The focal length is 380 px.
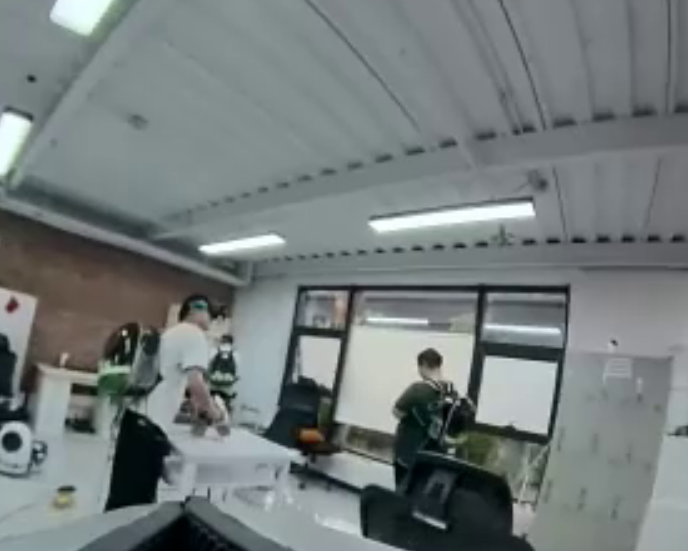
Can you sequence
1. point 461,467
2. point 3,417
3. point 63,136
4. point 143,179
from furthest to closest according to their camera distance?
point 143,179 > point 63,136 > point 3,417 > point 461,467

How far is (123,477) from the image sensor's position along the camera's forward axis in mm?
1535

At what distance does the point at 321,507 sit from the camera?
356.9 cm

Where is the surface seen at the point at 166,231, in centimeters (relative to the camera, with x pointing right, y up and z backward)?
(-216.2, 60.1, -439.2)

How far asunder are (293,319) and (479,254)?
2.69m

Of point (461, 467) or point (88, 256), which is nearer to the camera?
point (461, 467)

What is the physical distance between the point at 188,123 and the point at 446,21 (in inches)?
71.89

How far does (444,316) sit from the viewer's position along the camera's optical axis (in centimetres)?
474.8

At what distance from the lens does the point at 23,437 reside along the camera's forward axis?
2.03 m

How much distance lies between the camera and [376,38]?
1872 mm

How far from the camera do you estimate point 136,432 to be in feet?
5.19

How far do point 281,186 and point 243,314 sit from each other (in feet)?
10.59

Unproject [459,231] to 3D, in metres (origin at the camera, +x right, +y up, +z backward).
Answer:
(1.199, 0.454, -4.200)

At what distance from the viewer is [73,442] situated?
3.10 metres

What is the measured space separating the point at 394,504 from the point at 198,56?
2.32 meters

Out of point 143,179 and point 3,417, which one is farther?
point 143,179

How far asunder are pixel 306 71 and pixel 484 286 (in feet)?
10.65

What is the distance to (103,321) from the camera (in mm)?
4181

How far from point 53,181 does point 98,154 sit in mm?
1132

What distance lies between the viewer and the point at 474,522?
89.5 centimetres

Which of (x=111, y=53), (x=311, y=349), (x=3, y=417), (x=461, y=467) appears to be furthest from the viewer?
(x=311, y=349)

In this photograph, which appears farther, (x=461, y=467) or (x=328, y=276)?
(x=328, y=276)

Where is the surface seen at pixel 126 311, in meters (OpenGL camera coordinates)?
(-2.860, -0.454, -4.466)
